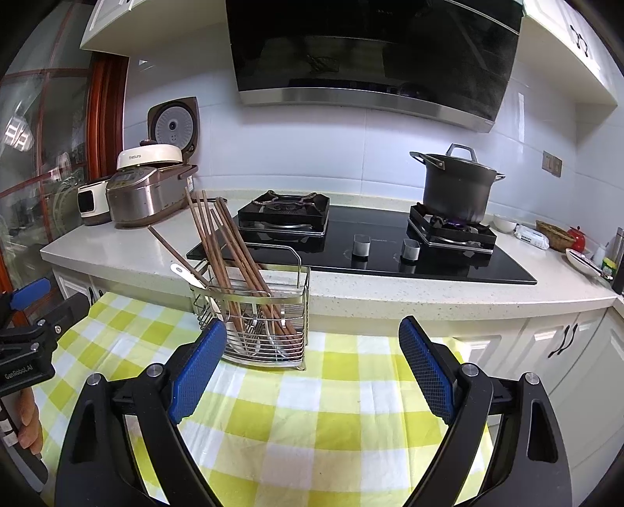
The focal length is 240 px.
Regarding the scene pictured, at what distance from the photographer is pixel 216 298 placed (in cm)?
27.7

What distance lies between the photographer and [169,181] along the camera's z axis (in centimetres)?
65.7

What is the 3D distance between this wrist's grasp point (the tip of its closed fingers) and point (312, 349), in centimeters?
28.0

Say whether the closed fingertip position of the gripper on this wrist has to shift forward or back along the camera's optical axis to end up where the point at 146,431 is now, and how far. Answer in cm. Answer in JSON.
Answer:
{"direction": "back", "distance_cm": 8.6}

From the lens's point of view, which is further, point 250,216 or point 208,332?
point 250,216

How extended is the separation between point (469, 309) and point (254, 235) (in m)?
0.478

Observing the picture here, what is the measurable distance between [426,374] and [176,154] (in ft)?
2.877

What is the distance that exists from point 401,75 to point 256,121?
1.787 feet

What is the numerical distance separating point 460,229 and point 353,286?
0.359m

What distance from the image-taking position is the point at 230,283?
0.336 meters

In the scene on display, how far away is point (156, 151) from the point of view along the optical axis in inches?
22.69

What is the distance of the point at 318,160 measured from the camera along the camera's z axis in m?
0.842

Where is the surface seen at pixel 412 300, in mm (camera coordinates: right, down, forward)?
(155, 67, 352)

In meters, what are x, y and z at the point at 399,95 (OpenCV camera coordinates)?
(0.273, -0.518, 0.606)

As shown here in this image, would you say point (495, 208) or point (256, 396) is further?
point (495, 208)

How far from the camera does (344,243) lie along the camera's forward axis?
530mm

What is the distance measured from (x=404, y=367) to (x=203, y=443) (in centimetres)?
31.9

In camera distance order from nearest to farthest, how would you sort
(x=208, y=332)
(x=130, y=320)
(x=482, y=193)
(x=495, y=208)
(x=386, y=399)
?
(x=208, y=332), (x=386, y=399), (x=130, y=320), (x=482, y=193), (x=495, y=208)

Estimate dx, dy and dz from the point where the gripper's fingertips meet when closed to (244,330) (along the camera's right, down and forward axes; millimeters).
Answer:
(-93, 60, 172)

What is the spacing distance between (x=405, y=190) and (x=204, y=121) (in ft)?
2.804

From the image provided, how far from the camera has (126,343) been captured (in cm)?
33.4

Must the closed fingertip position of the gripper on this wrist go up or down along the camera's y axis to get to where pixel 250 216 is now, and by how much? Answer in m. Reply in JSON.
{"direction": "up", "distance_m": 0.137}

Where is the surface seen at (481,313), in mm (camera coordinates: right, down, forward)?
(303, 100, 348)

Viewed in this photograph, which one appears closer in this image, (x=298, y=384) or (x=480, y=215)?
(x=298, y=384)

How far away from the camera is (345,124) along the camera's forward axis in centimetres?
77.2

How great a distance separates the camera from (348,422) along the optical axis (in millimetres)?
261

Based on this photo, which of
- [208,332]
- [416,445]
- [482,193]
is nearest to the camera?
[208,332]
